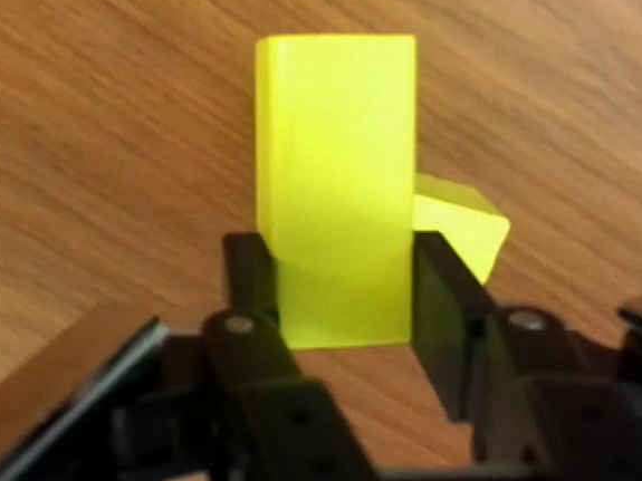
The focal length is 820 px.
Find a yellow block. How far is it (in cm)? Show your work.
Location: (333, 79)
Edges: (336, 36), (336, 346)
Size in pixels = 346 - 36 = 310 px
True size ≈ 5.9 cm
Distance = focal length × true size / size in pixels = 820 × 5.9 / 310 = 15.6 cm
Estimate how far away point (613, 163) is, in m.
0.242
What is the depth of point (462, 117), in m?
0.240
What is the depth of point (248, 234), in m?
0.163
